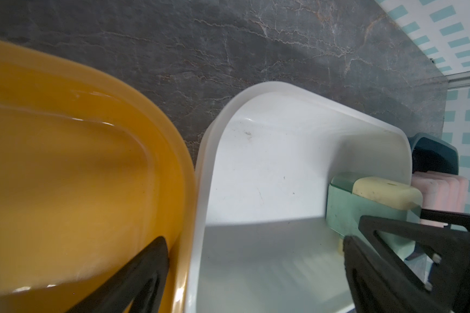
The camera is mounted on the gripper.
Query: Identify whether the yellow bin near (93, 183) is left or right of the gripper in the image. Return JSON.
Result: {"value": "left"}
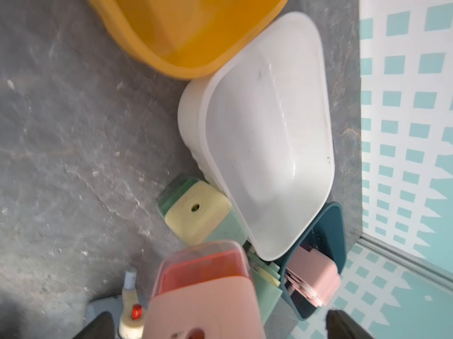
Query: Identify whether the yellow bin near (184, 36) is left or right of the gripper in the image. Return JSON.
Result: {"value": "left"}
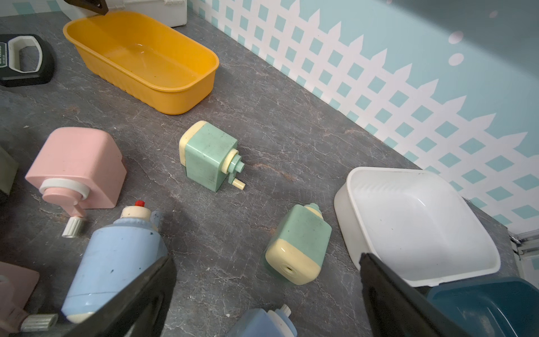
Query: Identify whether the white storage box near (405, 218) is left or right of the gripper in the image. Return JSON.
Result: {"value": "right"}
